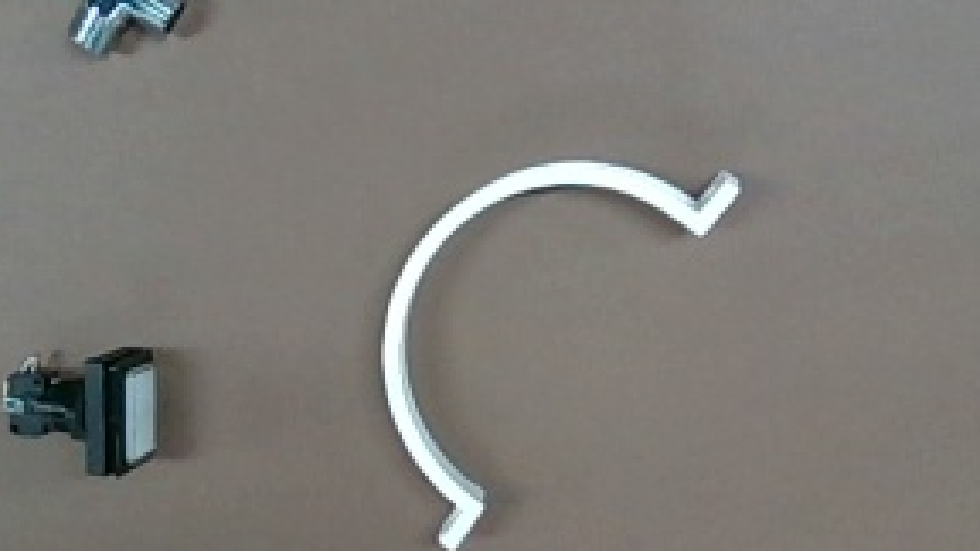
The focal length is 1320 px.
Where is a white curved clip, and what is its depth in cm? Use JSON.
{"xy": [583, 171], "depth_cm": 54.9}
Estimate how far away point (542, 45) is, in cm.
55.1
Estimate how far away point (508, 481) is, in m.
0.580
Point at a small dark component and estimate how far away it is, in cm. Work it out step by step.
Location: (100, 406)
Edges: (5, 411), (154, 411)
Span in the image = 154 - 5 = 149 px
True span ≈ 6.5 cm
Depth = focal length · true span / span in the image = 1320 · 6.5 / 149 = 57.6 cm
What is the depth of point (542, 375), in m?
0.573
